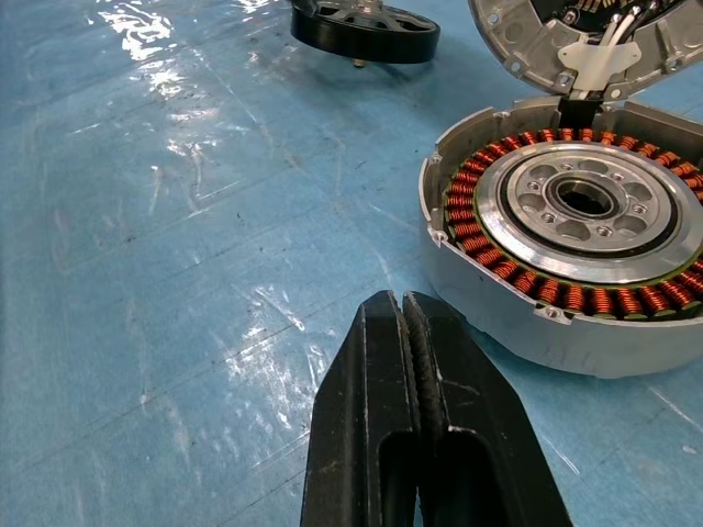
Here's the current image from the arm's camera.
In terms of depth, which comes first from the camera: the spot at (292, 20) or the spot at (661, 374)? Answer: The spot at (661, 374)
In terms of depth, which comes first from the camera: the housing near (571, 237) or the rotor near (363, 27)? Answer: The housing
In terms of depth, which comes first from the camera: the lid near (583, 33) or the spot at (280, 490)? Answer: The spot at (280, 490)
